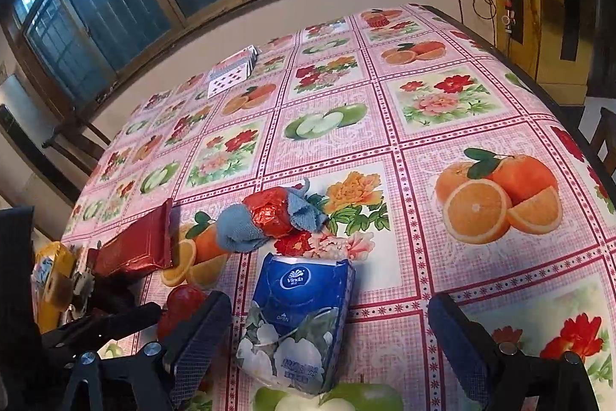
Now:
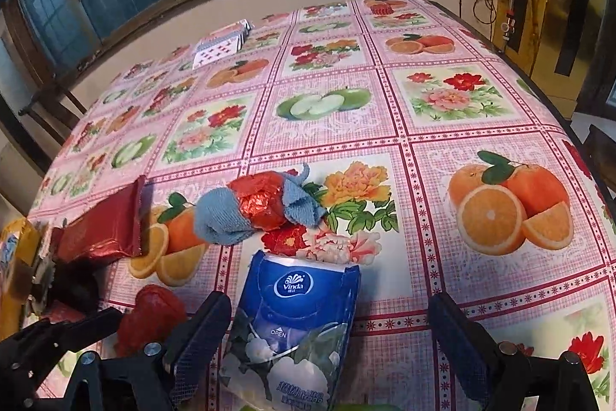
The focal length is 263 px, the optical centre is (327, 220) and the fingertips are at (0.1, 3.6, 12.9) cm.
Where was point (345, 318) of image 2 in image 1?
[336, 303]
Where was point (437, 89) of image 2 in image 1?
[428, 95]
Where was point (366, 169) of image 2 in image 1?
[362, 177]
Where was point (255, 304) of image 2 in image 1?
[264, 296]
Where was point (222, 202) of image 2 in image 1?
[238, 216]
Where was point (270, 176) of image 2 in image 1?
[276, 190]
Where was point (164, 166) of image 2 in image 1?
[189, 189]
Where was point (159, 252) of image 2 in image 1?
[188, 263]
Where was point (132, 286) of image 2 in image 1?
[165, 294]
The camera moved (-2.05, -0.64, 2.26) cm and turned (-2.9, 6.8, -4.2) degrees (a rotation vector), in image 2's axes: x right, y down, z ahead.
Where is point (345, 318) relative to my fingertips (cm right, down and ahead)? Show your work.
Same point in image 1: (336, 303)
Lens distortion: small
Corrected for the turn = (336, 303) rotated by (2.9, -6.8, 4.2) degrees = (299, 288)
Disparity in x = 299 - 345 = -46 px
Pixels from centre = 299 - 327 = -28 px
Depth = (focal length * move right - pixels from centre * move ahead) / disparity = (263 * (-2.05) - (-28) * 2.26) / (-46) = (-539.15 - (-63.28)) / (-46) = -475.87 / (-46) = 10.3 cm
Right of the camera ~ 0.7 cm
Down from the camera ~ 4.0 cm
From the fingertips = (right, down, depth) - fingertips = (0.7, 4.0, 10.3) - (0.1, 3.6, 12.9) = (0.6, 0.4, -2.6) cm
Between the fingers? maybe
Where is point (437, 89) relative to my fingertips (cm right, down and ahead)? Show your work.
Same point in image 1: (428, 95)
Lens distortion: too large to triangulate
Estimated depth ~ 20.5 cm
Right of the camera ~ 10.1 cm
Down from the camera ~ -12.1 cm
From the fingertips = (right, down, depth) - fingertips = (10.1, -12.1, 20.5) - (0.1, 3.6, 12.9) = (10.0, -15.7, 7.6) cm
Between the fingers? no
